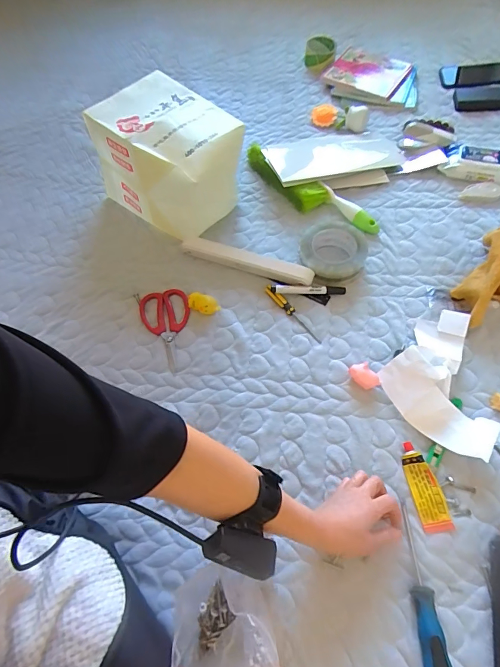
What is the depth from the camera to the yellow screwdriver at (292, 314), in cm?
67.4
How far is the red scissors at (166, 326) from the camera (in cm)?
66.7
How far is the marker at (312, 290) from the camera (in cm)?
69.2
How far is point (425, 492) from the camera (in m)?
0.509
